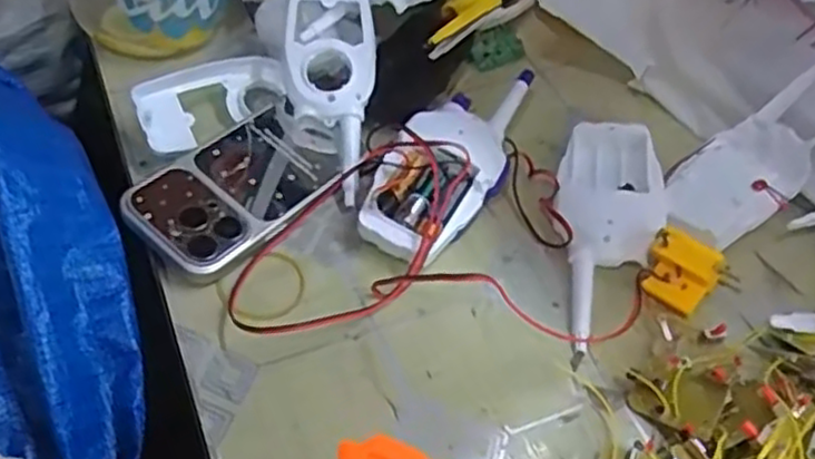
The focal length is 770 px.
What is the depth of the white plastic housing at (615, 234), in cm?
45.7
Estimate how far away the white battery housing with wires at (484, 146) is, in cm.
47.8
